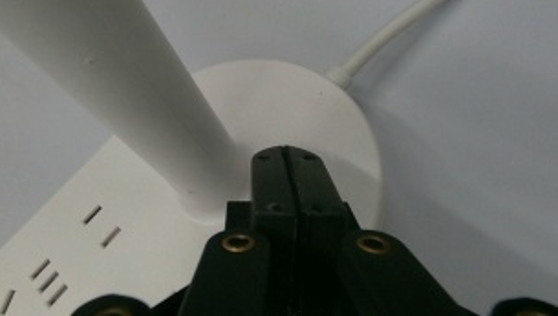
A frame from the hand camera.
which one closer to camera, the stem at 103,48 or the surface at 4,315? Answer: the stem at 103,48
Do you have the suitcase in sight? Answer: no
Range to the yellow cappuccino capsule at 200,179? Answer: no yellow cappuccino capsule in view
